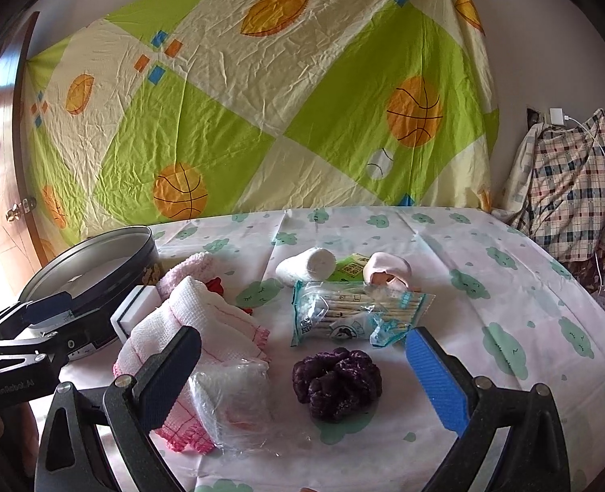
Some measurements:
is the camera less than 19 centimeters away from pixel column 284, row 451 Yes
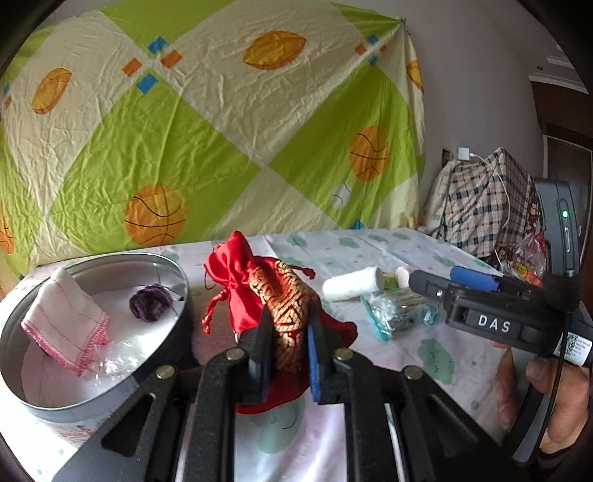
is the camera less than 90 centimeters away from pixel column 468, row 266 Yes
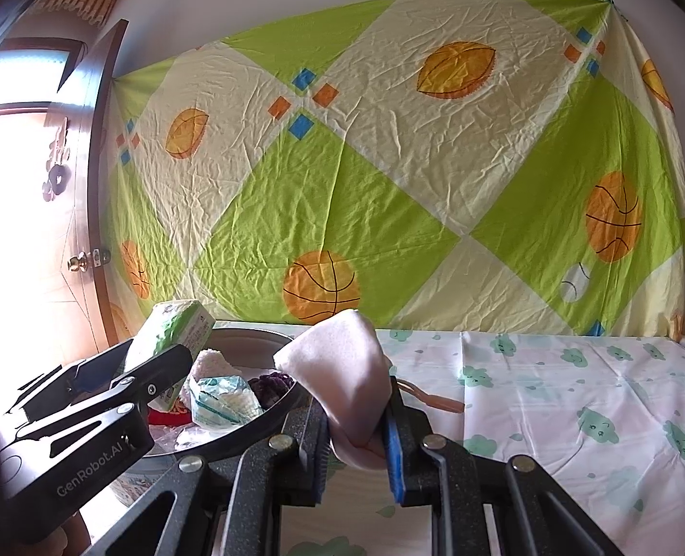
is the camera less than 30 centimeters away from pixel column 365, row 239 No
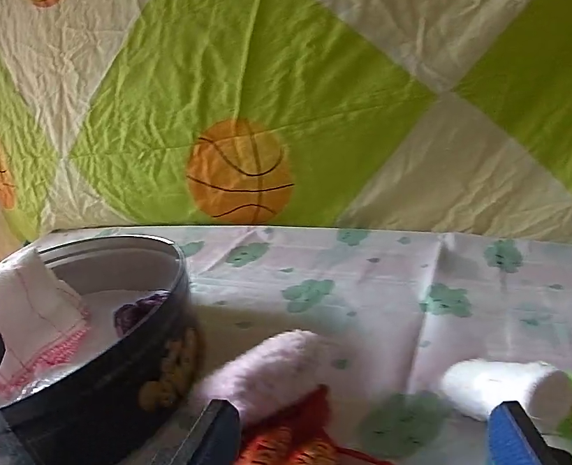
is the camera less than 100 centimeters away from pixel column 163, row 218 Yes
